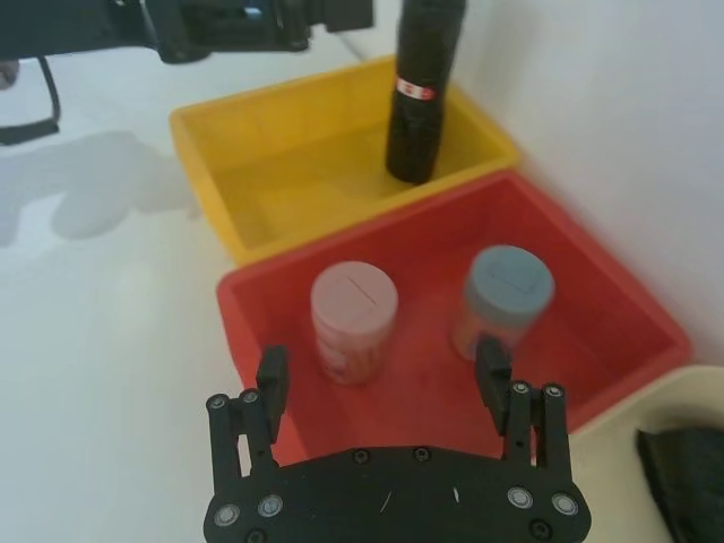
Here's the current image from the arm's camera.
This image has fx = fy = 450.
1. Let me know the depth of the spot at (x=513, y=356).
31.9 centimetres
2. Say whether the spot at (x=270, y=423) sits closer to the lens than the spot at (x=363, y=109) does.
yes
3. Which has the larger depth value, the spot at (x=2, y=175) or the spot at (x=412, y=342)?
the spot at (x=2, y=175)
4. Measure the straight-line distance from the spot at (x=2, y=175) to the spot at (x=270, y=423).
43.3 centimetres
5. Between the spot at (x=540, y=330) and the spot at (x=378, y=104), which is further from where the shot was taken?
the spot at (x=378, y=104)
6. Between the spot at (x=540, y=330) and the spot at (x=513, y=356), how far is it?
3.1 centimetres
7. What distance is there between the spot at (x=412, y=342) and the spot at (x=378, y=104)?
25.0 centimetres
